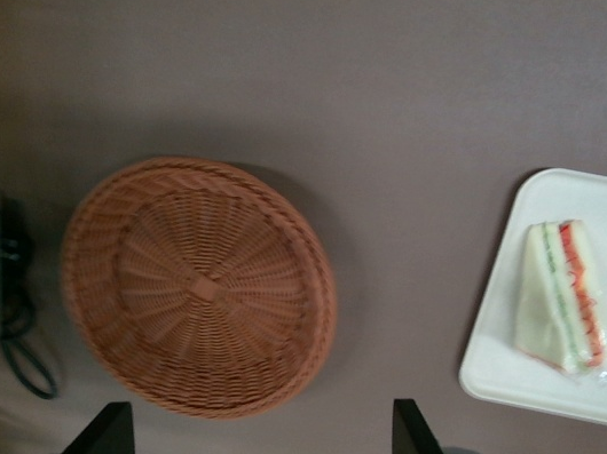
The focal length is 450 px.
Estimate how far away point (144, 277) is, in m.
0.502
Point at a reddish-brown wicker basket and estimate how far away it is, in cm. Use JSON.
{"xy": [199, 292], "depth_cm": 49.7}
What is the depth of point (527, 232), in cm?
45.0
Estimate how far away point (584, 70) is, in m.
0.397
